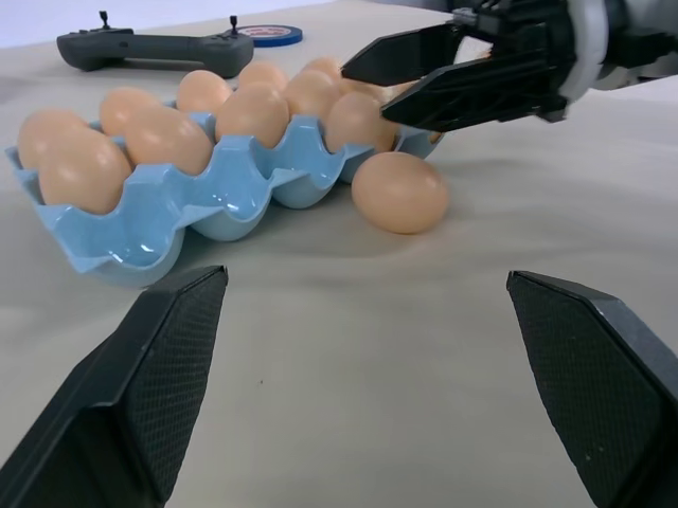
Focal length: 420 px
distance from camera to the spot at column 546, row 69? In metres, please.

Somewhere near 0.183m.

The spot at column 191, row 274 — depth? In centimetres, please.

Its depth is about 9.0cm.

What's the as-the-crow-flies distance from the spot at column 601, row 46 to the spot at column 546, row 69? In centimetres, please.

2.6cm

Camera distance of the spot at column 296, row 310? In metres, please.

I'd say 0.174m.

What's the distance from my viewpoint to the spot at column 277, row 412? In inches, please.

I'd estimate 5.3in.

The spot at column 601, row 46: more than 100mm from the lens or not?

yep

